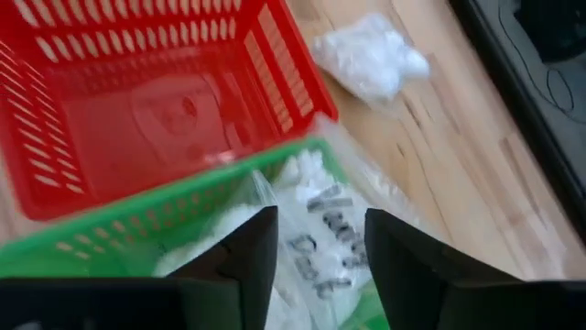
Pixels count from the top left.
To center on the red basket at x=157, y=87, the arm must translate left.
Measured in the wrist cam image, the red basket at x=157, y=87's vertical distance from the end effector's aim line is 0.035 metres up.
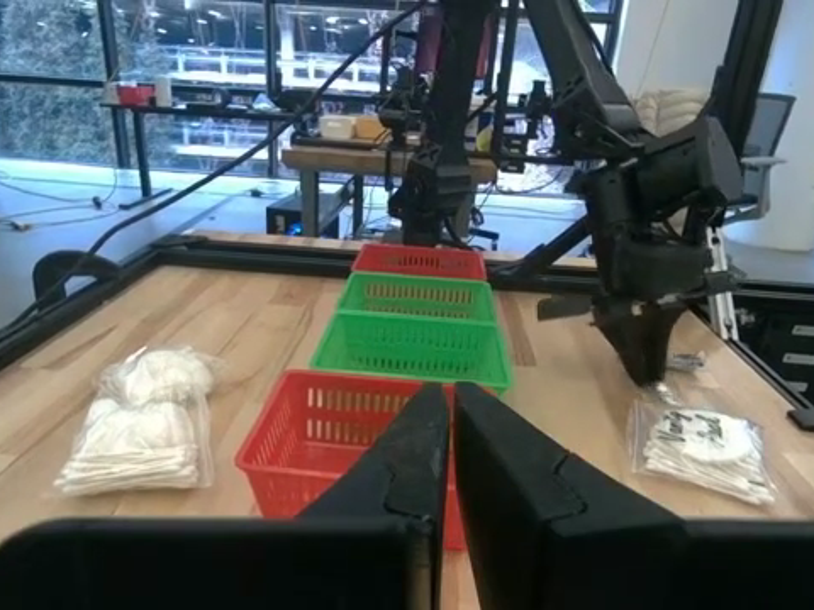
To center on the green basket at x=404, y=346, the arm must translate left.
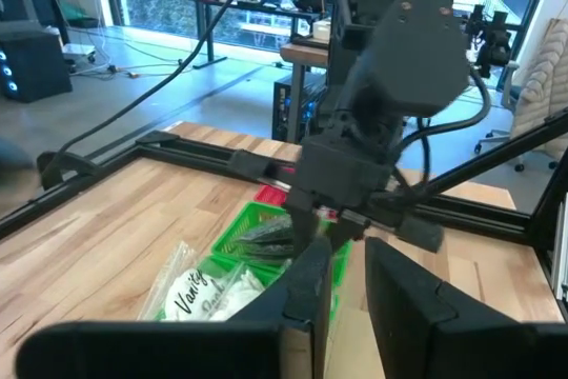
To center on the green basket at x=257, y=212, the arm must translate left.
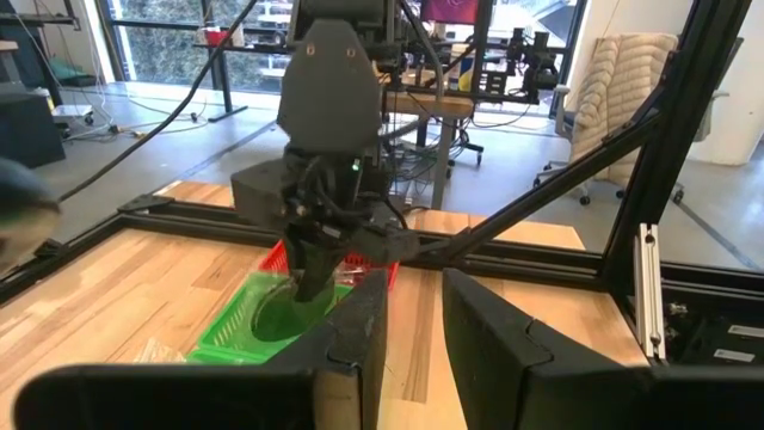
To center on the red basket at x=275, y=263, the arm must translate left.
